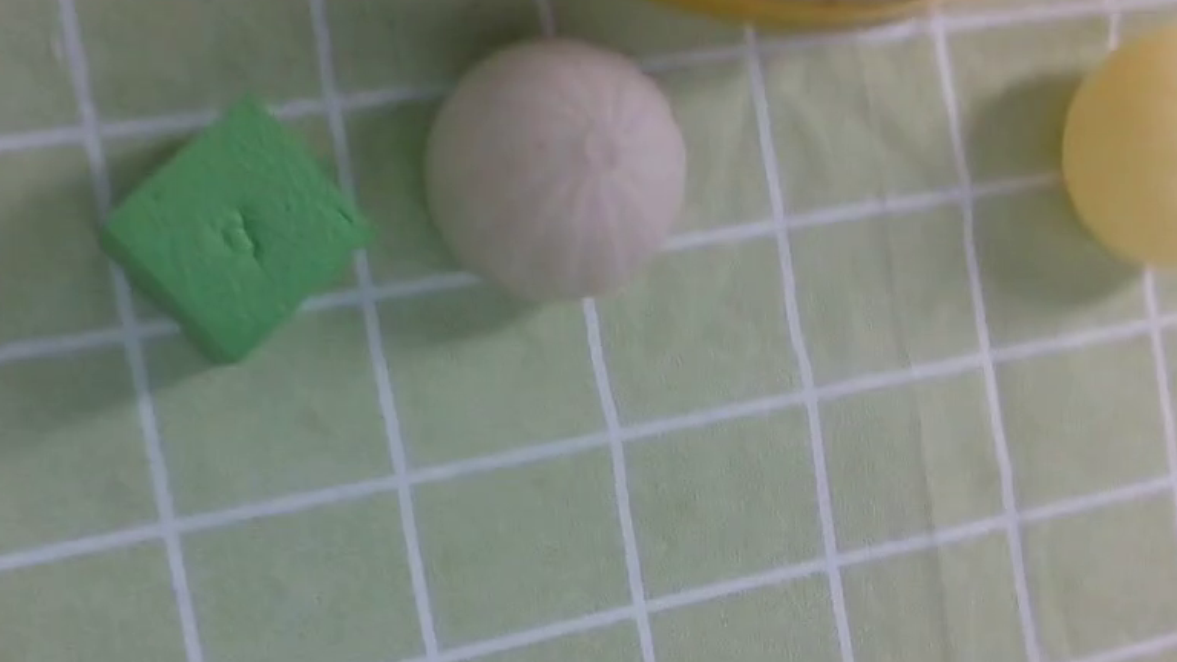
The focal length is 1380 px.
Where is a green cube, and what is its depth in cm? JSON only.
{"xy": [238, 232], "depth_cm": 24.5}
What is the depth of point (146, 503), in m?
0.275
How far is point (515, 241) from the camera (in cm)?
26.6
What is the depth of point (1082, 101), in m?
0.312
